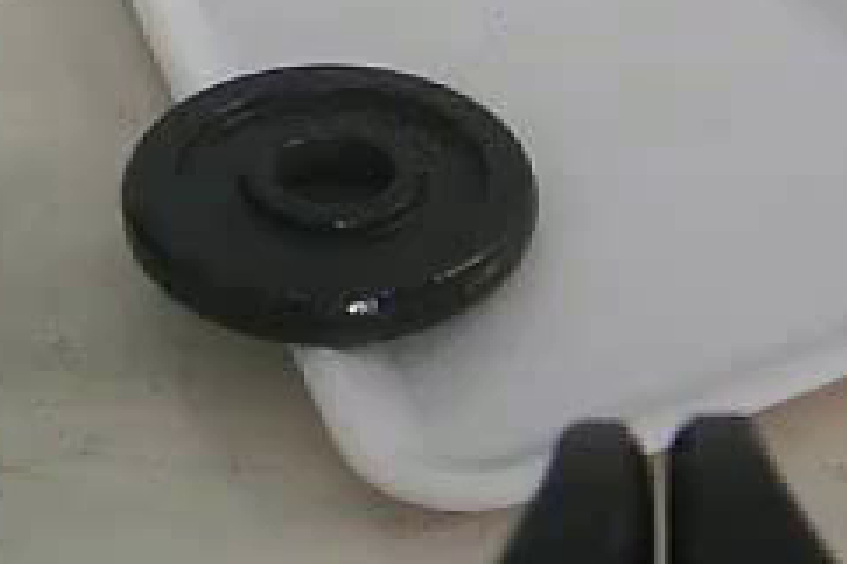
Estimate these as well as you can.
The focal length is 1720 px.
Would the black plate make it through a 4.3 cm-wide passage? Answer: no
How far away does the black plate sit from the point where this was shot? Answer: 37.8 cm
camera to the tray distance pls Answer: 47.2 cm
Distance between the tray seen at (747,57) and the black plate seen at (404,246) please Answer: 13.1 cm
